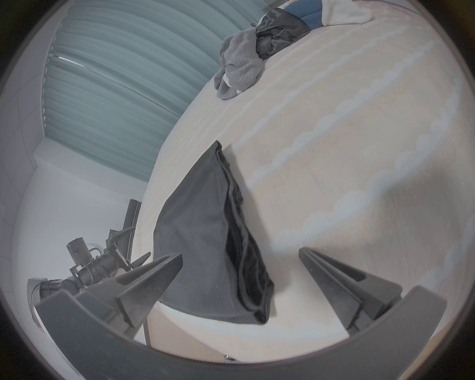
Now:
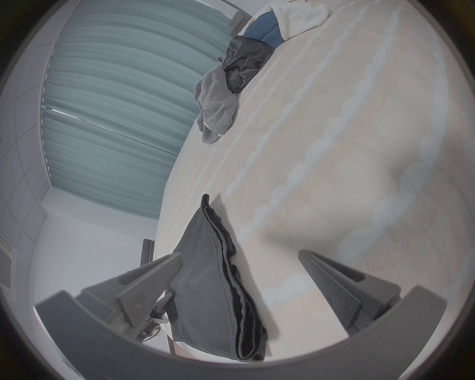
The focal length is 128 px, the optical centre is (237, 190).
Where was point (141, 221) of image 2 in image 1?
[131, 180]
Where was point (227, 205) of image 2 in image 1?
[239, 152]
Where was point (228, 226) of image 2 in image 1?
[237, 173]
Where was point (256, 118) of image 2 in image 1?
[284, 78]
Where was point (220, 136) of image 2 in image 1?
[238, 93]
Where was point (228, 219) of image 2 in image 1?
[237, 166]
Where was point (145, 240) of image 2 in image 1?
[131, 201]
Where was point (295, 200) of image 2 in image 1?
[322, 143]
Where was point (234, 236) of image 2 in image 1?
[242, 182]
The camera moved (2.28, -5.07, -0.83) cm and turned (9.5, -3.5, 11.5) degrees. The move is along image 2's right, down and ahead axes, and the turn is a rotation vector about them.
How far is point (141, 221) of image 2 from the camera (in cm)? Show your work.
In image 1: (131, 180)
Lens distortion: too large to triangulate
Depth ≈ 215.6 cm
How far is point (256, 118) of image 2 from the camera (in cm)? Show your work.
In image 1: (284, 78)
Lens distortion: too large to triangulate
Depth ≈ 20.3 cm
